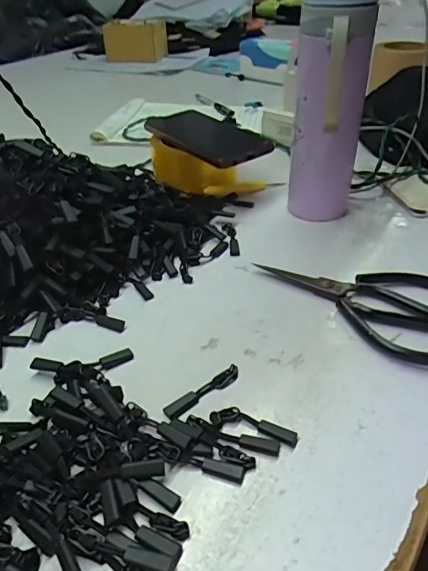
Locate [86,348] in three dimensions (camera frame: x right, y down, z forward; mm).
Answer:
(-98, 49, 345)

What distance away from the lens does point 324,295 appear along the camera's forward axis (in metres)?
0.37

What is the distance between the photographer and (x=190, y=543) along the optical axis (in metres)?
0.23

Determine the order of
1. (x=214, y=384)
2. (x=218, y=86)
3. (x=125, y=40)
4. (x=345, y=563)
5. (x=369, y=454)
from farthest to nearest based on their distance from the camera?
1. (x=125, y=40)
2. (x=218, y=86)
3. (x=214, y=384)
4. (x=369, y=454)
5. (x=345, y=563)

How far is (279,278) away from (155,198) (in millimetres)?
168

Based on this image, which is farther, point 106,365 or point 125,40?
point 125,40

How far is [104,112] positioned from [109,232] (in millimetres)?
627

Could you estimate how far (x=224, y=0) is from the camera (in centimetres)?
114.6

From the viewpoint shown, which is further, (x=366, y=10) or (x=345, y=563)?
(x=366, y=10)

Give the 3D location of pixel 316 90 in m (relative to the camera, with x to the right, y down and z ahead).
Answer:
(0.089, -0.169, 0.391)

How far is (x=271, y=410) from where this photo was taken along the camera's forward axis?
29.2 centimetres

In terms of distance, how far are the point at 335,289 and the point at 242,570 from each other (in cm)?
22.1

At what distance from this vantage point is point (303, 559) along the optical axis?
222 mm

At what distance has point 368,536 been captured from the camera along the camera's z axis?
0.23 metres

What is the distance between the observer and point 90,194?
386 mm

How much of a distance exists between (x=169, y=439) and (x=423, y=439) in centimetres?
15.3

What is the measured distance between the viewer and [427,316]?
0.34 metres

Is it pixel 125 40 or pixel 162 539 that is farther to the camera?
pixel 125 40

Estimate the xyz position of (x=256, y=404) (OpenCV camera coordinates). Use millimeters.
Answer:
(28, 78, 296)

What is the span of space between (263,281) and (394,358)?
127 millimetres

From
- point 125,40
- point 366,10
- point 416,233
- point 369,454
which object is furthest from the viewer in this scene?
point 125,40

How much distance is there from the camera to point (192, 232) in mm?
442

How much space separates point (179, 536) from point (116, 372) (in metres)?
0.12
